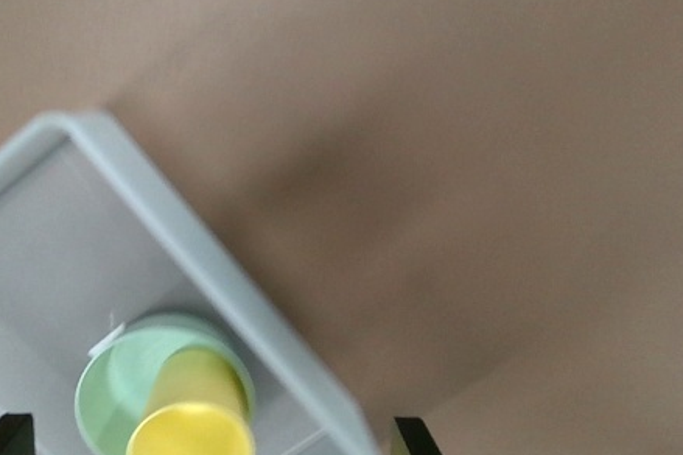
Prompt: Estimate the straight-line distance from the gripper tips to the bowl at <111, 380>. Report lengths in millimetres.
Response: 281

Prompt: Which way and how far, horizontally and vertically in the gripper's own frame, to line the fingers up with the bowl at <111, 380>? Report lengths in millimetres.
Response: left by 90 and down by 88

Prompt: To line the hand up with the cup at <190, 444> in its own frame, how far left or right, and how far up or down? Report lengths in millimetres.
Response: left by 27 and down by 96

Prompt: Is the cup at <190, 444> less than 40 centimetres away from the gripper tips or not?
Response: Yes.

